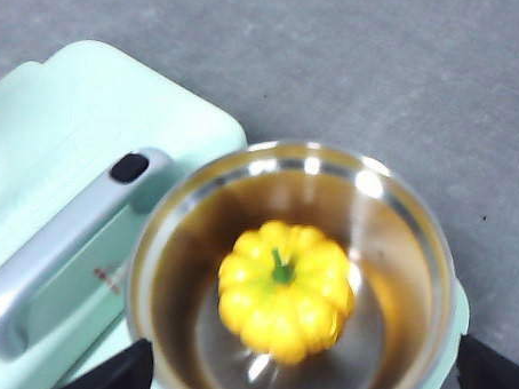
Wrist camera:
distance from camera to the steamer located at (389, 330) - 29.5 cm
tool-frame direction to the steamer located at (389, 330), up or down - down
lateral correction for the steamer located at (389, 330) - right
